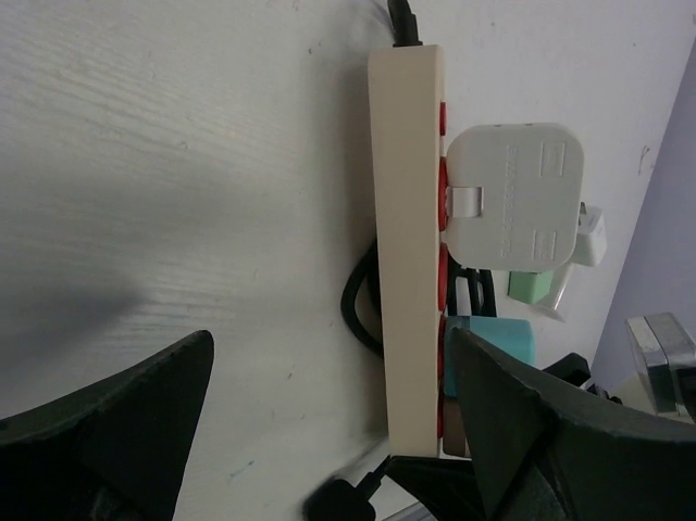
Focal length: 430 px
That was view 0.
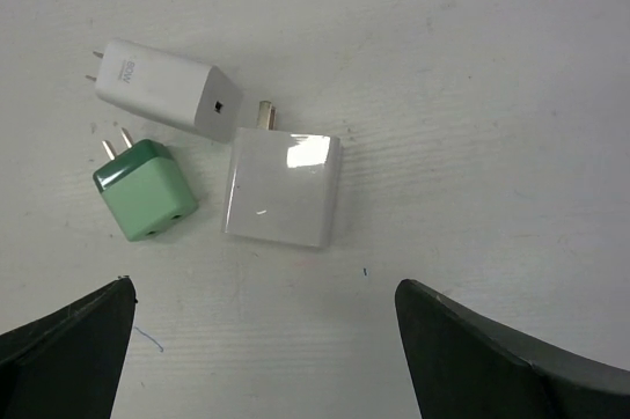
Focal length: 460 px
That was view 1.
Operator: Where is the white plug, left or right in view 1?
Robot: Left.
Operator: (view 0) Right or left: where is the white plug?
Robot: Right.
